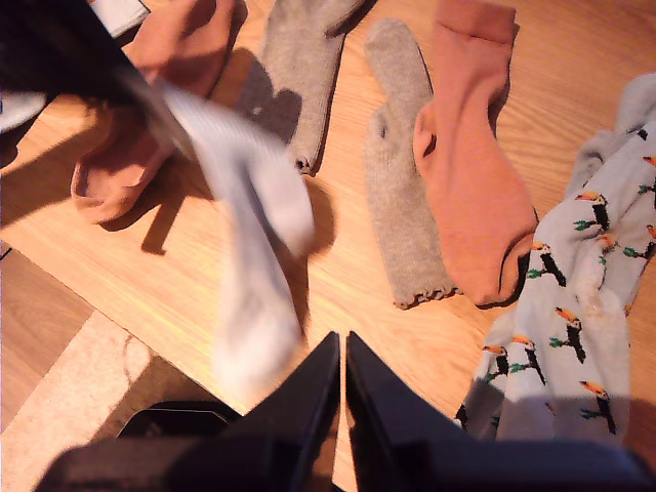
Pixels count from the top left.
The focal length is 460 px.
(1) what depth is the surface at column 263, row 148 at
Use centimeters. Digits only.
Solution: 31.1
(2) What's the distance to the surface at column 606, row 168 from the camera position in centimeters? Digits only.
Solution: 27.7
(3) Is the surface at column 291, row 459 at a shallower depth than the surface at column 371, row 362?
Solution: yes
(4) How far is the surface at column 606, row 168 from the surface at column 371, row 362 in centimeters? Digits only.
Solution: 23.9
(5) Of the surface at column 64, row 349 and the surface at column 84, row 69, which lies nearer to the camera?
Solution: surface at column 84, row 69
(6) Tell me the distance between the surface at column 291, row 459 and the surface at column 263, row 148. Use centimeters. Digits only.
Solution: 26.8
(7) Depth to the surface at column 191, row 134, please. Use centimeters. Digits only.
Solution: 28.9
(8) In the actual world, the surface at column 84, row 69 is how far from the surface at column 64, row 349 in centimeters? Digits only.
Solution: 105.2
